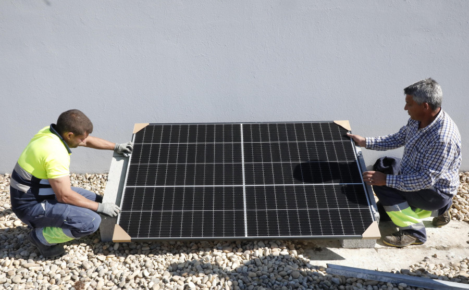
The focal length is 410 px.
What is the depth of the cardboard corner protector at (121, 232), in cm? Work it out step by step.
Edge pixels: (112, 238), (131, 238)
True size ≈ 24.3 cm
Apparent size = 131 - 112 = 19 px
Distance = focal length · true size / apparent size = 410 · 24.3 / 19 = 524.4 cm
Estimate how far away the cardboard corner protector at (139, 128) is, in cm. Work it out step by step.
Edge pixels: (132, 133), (148, 123)
True size ≈ 29.9 cm
Apparent size = √((148 - 132)² + (133 - 123)²) = 19 px
Distance = focal length · true size / apparent size = 410 · 29.9 / 19 = 645.2 cm
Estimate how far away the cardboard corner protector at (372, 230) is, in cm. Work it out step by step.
Edge pixels: (361, 235), (381, 235)
True size ≈ 24.5 cm
Apparent size = 381 - 361 = 20 px
Distance = focal length · true size / apparent size = 410 · 24.5 / 20 = 502.2 cm
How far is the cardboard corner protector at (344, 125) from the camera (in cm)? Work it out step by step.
Edge pixels: (334, 120), (351, 130)
True size ≈ 31.4 cm
Apparent size = √((351 - 334)² + (130 - 120)²) = 20 px
Distance = focal length · true size / apparent size = 410 · 31.4 / 20 = 643.7 cm
